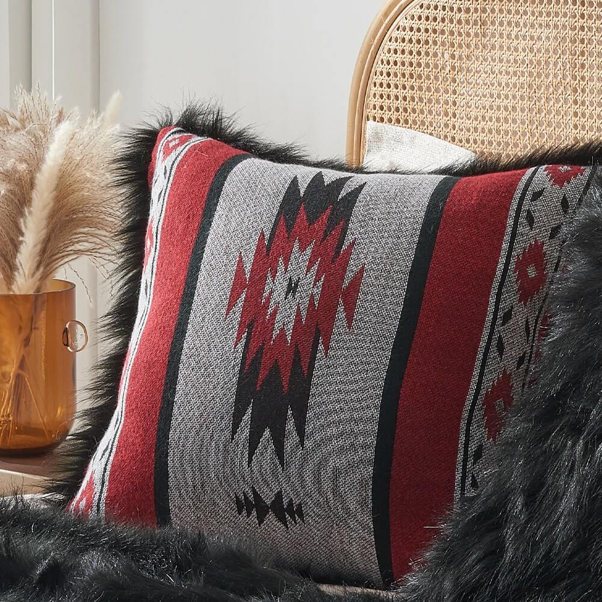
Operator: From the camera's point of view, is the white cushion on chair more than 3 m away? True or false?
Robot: false
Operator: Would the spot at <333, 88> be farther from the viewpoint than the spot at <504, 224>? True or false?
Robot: true
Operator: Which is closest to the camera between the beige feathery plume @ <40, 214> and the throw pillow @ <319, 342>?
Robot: The throw pillow, by the look of it.
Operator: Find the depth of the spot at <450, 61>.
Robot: It's roughly 1.68 m from the lens.
